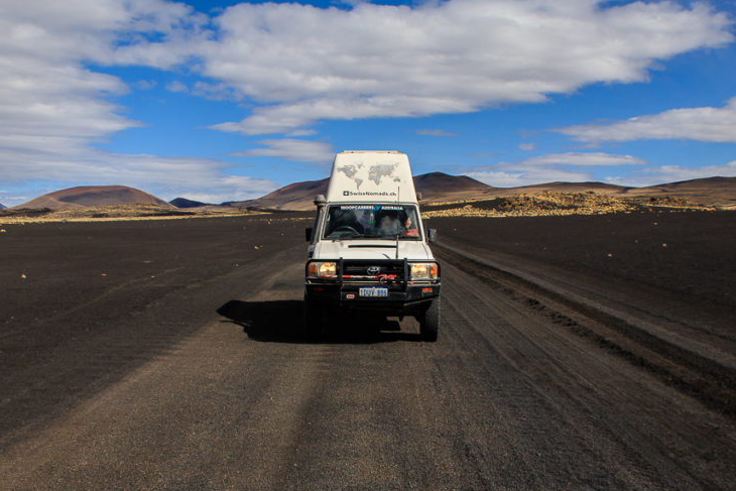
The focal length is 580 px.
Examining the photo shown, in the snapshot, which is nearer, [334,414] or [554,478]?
[554,478]

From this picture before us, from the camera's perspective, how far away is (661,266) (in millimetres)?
17660

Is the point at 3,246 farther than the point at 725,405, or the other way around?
the point at 3,246

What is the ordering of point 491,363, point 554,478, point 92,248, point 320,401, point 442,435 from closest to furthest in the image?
1. point 554,478
2. point 442,435
3. point 320,401
4. point 491,363
5. point 92,248

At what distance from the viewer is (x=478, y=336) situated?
28.6ft

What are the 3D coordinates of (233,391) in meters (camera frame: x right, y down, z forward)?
(-1.39, 1.51, 5.94)

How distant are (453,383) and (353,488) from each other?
2687 mm

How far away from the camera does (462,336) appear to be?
874 cm

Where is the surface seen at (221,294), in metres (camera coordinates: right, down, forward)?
(-3.39, 1.16, 13.43)

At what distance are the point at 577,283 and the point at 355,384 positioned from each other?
1038 centimetres

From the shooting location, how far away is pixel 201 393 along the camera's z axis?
5.87 m

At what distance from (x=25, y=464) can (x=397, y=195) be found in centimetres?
718

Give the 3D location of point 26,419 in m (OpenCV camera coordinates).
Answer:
(-3.02, 1.55, 5.12)

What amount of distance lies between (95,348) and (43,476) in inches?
172

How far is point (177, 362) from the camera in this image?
7.20 m

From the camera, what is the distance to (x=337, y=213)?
9.84 meters

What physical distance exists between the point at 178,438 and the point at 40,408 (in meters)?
1.75

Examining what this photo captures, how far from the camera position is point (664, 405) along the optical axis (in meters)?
5.38

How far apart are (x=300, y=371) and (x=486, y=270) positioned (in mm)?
12784

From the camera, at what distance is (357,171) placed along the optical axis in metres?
10.5

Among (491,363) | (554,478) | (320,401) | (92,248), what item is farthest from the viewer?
(92,248)

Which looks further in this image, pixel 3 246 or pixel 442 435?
pixel 3 246

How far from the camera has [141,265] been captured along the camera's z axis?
20729 mm
